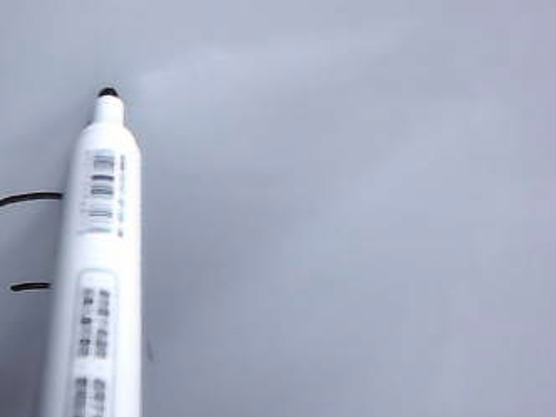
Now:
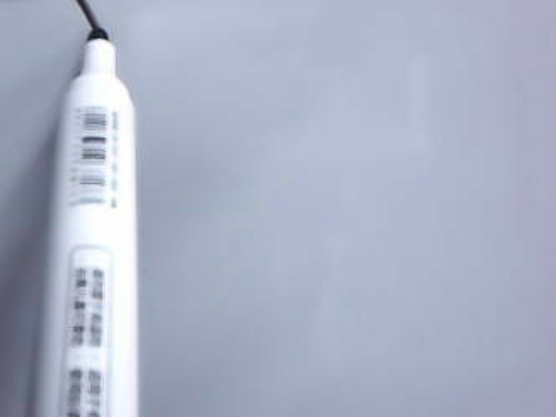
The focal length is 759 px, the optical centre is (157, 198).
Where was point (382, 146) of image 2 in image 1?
out of view
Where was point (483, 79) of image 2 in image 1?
out of view
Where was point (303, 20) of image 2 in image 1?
out of view
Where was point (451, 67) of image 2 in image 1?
out of view
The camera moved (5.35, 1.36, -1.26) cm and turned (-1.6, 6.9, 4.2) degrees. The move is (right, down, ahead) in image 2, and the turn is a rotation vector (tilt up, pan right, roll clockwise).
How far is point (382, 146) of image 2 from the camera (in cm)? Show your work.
In image 1: out of view, so can't triangulate
Estimated depth ≈ 16.5 cm
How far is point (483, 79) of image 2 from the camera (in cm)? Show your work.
In image 1: out of view, so can't triangulate
Estimated depth ≈ 15.2 cm
